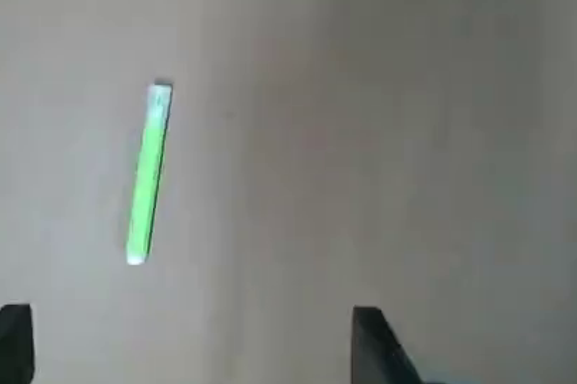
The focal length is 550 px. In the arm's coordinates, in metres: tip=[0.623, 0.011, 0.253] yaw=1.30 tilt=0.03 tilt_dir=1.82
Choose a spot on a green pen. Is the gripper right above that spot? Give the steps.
Green pen: pixel (160, 89)
Going straight down, the gripper lands at: (211, 168)
Error right in the image ≈ -0.035 m
Error up in the image ≈ 0.057 m
Image right, in the arm's axes = (cos(yaw), sin(yaw)) = (cos(1.30), sin(1.30)) = (0.267, 0.964)
Image up, in the arm's axes = (-sin(yaw), cos(yaw)) = (-0.964, 0.267)
Move = error right × image right + error up × image up = -0.035 × (0.267, 0.964) + 0.057 × (-0.964, 0.267) = (-0.064, -0.019) m
Goal = tip + move = (0.623, 0.011) + (-0.064, -0.019) = (0.559, -0.008) m
Distance to move = √((-0.064)² + (-0.019)²) = 0.067 m
Lined up (within 0.02 m)? 0.067 ≥ 0.02, so no
